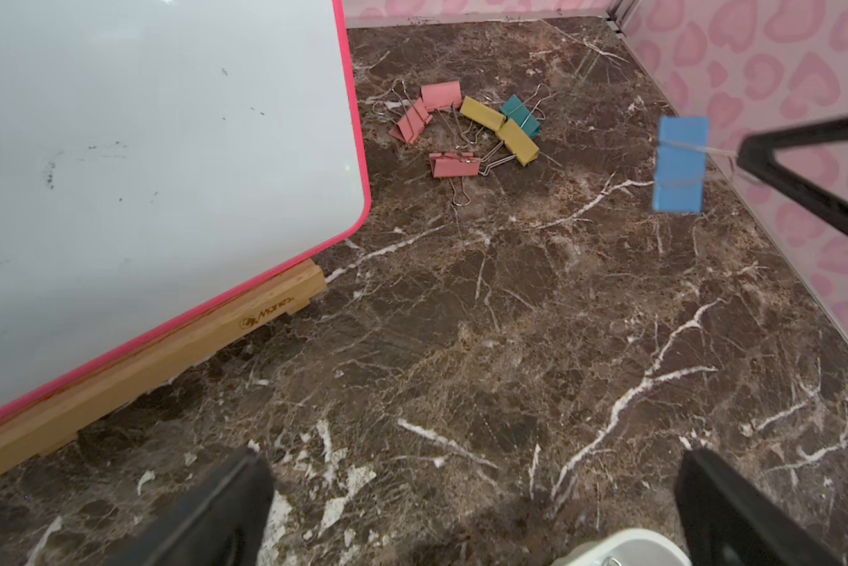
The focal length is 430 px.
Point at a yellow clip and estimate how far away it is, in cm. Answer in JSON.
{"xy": [511, 134], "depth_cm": 49.3}
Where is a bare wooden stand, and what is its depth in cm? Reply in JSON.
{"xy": [44, 426], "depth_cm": 22.5}
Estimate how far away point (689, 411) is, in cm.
41.1
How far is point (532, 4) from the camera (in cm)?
68.4
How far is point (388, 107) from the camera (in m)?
0.48
